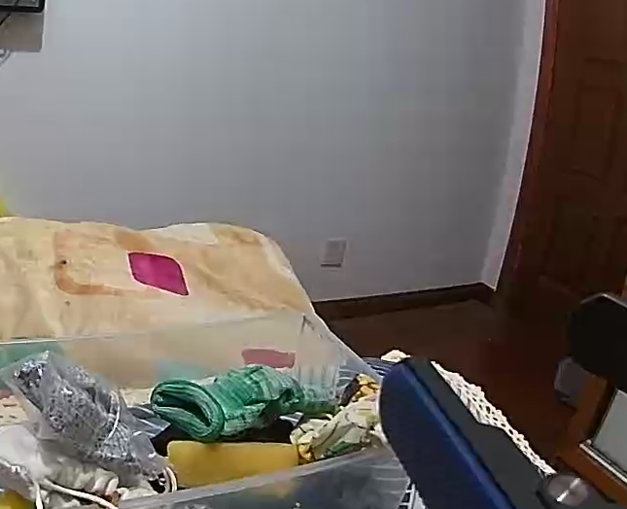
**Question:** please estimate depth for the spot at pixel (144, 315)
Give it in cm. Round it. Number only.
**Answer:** 74

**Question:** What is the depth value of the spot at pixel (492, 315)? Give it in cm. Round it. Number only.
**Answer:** 250

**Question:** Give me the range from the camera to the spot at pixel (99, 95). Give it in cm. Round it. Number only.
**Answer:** 148

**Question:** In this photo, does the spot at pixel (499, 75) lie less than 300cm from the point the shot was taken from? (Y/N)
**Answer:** Y

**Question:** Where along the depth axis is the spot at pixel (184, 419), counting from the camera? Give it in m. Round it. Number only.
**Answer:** 0.31

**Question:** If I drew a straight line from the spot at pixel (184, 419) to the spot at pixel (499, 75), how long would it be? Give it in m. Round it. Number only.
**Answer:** 2.26

